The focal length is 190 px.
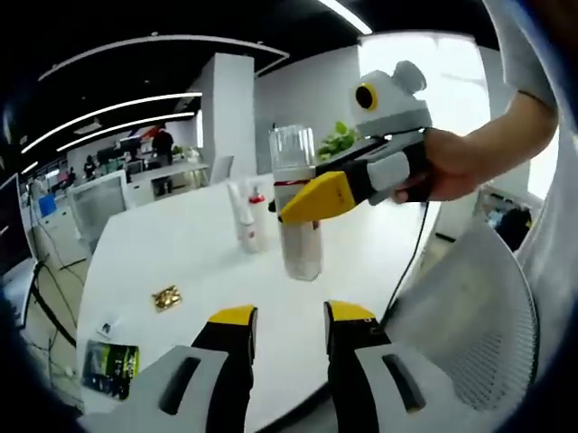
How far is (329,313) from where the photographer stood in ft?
0.29

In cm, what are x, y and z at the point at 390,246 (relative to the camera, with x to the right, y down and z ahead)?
(27.5, 8.5, 48.3)

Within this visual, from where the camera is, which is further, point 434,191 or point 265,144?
point 265,144

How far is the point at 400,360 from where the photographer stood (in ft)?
0.14

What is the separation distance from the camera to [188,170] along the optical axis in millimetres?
2231

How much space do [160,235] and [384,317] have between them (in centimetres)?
68.8

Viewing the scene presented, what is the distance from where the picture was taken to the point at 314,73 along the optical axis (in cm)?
246.8

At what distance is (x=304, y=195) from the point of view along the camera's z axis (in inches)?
4.67

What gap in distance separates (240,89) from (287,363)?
3.26 metres

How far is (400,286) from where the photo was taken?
340 millimetres

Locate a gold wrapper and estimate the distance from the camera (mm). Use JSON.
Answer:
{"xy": [165, 298], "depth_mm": 308}

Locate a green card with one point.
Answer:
(108, 370)

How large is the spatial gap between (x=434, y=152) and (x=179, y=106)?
6373 mm

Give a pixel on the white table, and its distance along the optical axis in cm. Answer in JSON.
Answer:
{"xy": [181, 253], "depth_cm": 46.8}

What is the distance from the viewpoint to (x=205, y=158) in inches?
113.24

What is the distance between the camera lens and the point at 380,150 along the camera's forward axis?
0.422 ft

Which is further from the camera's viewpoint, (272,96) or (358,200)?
(272,96)

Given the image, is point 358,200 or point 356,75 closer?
point 358,200

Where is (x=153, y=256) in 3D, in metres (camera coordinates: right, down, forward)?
(-0.399, 0.116, 0.440)

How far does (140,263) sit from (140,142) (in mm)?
4757
